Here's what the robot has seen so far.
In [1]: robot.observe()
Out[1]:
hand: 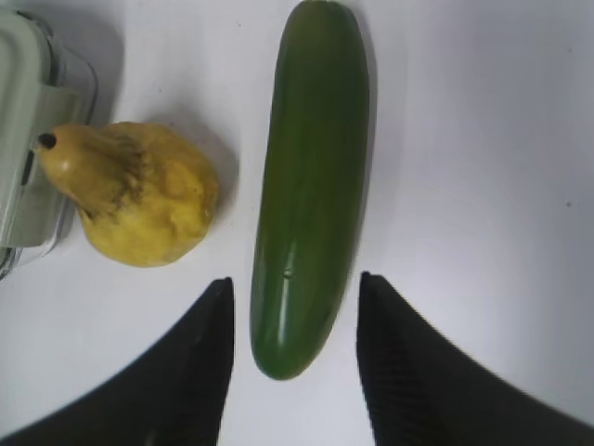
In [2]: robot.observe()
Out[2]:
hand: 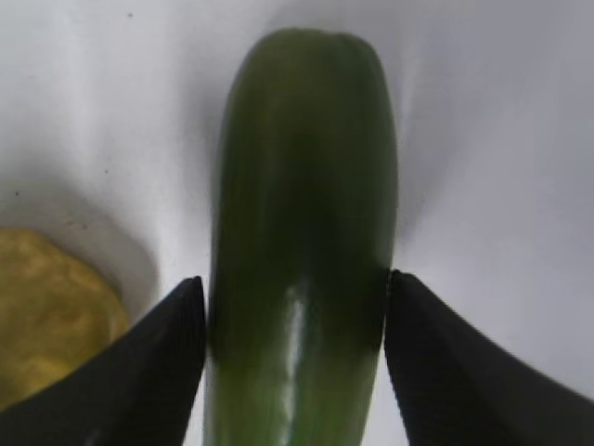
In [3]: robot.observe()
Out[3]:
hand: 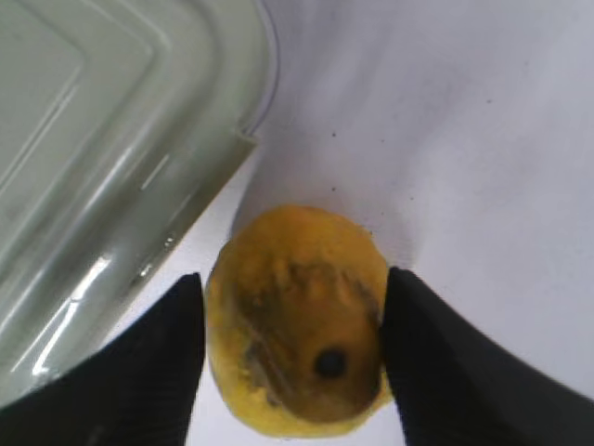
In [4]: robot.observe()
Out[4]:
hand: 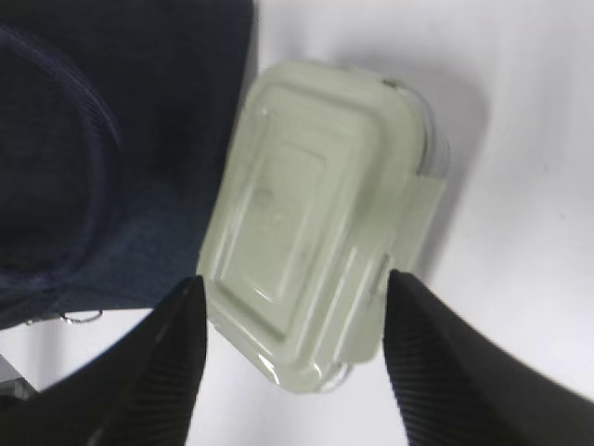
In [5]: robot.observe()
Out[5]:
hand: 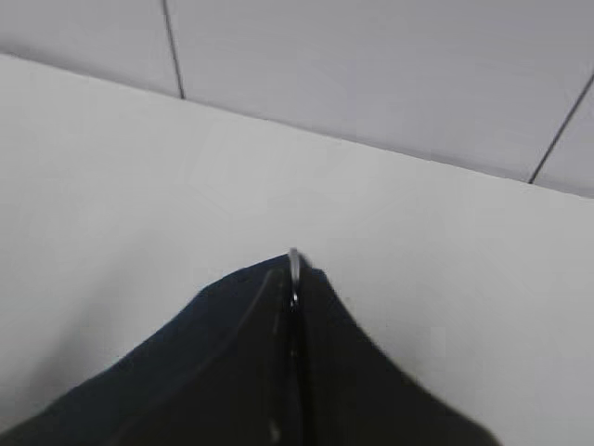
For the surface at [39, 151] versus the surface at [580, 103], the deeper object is the surface at [39, 151].
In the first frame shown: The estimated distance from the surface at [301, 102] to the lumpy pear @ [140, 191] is eight centimetres.
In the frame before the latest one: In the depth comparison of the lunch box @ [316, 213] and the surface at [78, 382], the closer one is the surface at [78, 382].
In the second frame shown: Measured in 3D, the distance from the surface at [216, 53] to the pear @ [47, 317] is eight centimetres.
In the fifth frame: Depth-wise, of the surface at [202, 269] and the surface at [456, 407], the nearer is the surface at [456, 407].
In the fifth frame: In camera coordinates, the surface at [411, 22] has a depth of thirty-nine centimetres.
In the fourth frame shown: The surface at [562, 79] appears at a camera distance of eighteen centimetres.
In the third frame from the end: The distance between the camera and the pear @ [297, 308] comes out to eleven centimetres.
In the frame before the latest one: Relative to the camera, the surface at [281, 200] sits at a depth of nineteen centimetres.
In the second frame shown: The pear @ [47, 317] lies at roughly eleven centimetres from the camera.
